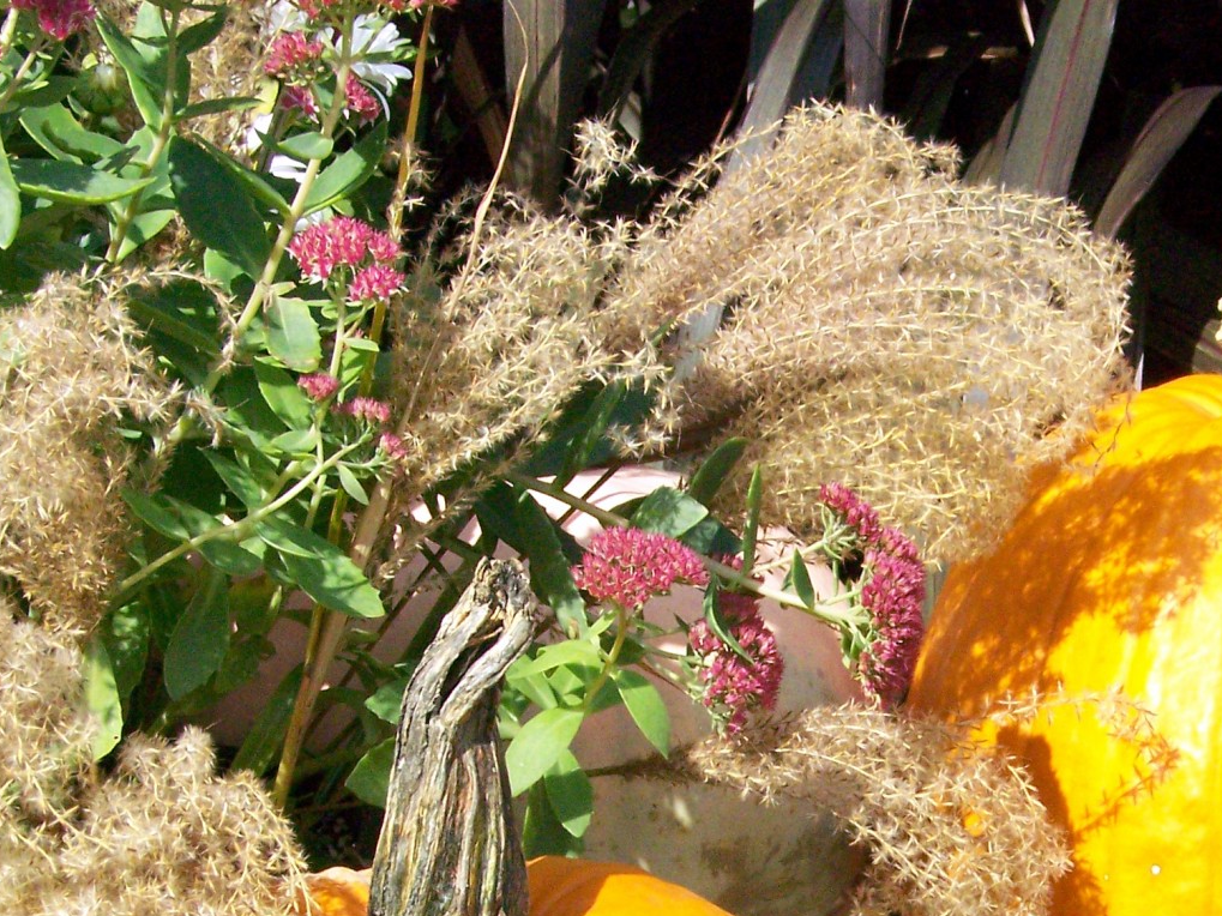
[request] Tell me the distance between the camera and the ornamental grass plume seen at (874, 323). Use metres.
[reply] About 0.962m from the camera.
[request] What's the depth to the spot at pixel (1013, 371)? Use metres.
[reply] The camera is 0.977m from the spot at pixel (1013, 371).
[request] checking depth order, the spot at pixel (1217, 487) or the spot at pixel (64, 507) nearer the camera?
[reply] The spot at pixel (64, 507).
[request] Check whether the distance from the camera to the spot at pixel (176, 899) is below 2m. Write 1 for yes and 0 for no.
[reply] 1
[request] how far between the spot at pixel (64, 507) and the ornamental grass plume seen at (874, 323)
Use metres.
[reply] Around 0.244m, point to point.
[request] How much is the distance from the spot at pixel (1013, 371) to the spot at pixel (1217, 487)? Use metres.
[reply] Looks like 0.114m.
